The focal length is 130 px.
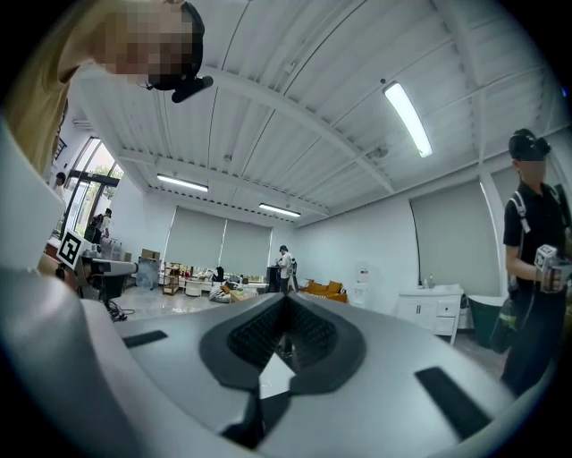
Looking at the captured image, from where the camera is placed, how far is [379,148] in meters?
1.266

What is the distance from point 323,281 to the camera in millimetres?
3596

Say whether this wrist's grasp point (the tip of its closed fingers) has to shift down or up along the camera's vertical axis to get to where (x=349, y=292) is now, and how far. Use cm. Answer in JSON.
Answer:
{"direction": "down", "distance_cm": 155.8}

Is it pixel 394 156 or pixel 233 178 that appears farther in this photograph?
pixel 233 178

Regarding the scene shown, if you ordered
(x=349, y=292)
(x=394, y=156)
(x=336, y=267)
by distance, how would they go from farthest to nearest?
(x=336, y=267)
(x=349, y=292)
(x=394, y=156)

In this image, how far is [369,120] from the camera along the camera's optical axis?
1.225m

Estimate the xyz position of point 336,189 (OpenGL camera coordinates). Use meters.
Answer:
(1.097, 0.813, -2.810)

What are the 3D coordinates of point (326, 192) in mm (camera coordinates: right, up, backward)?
(925, 772, -3001)

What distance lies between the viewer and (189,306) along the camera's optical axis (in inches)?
88.85

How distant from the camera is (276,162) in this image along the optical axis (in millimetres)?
2174

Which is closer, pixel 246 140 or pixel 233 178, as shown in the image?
pixel 246 140

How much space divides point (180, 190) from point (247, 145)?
289.5 cm

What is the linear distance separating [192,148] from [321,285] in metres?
4.281

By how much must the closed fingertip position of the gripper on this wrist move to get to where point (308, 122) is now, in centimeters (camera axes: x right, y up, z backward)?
(24.5, 118.8, -113.2)

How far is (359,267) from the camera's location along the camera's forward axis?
2.571 meters

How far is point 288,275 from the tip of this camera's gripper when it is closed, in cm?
336.0

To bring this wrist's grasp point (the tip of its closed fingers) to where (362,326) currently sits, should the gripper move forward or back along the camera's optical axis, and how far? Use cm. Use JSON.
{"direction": "back", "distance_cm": 5.1}

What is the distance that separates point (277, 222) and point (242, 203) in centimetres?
158.2

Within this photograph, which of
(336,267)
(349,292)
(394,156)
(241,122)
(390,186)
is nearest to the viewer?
(241,122)

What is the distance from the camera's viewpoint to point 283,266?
3239 mm

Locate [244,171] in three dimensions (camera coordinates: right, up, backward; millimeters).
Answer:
(-831, 1064, -2437)

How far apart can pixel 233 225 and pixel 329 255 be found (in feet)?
10.544

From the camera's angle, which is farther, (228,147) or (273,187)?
(273,187)

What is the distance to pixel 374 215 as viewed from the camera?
279.1 cm

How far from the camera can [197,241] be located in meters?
3.746

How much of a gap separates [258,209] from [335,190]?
2.540 m

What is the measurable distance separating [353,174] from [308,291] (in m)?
3.225
